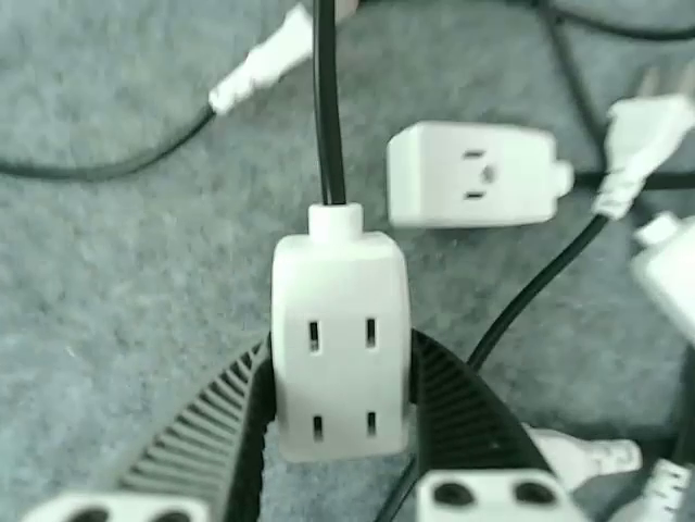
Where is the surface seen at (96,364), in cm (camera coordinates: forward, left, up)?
(15.1, 7.4, -3.3)

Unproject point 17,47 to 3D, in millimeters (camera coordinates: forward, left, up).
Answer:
(128, 83, 54)

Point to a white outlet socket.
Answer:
(340, 327)

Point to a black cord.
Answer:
[324, 99]

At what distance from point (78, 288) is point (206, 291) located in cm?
3.7

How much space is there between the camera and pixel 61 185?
0.14m

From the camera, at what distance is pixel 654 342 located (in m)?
0.16

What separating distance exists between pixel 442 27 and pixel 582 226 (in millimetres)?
70

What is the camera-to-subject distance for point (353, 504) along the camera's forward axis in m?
0.16

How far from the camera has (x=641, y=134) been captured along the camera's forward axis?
0.452 ft

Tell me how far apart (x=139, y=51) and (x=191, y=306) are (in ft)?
0.23

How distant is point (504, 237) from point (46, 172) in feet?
0.43

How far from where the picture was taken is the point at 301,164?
139 mm

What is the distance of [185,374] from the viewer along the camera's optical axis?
15.3 cm

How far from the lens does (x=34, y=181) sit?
0.449ft

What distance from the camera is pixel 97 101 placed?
0.13m
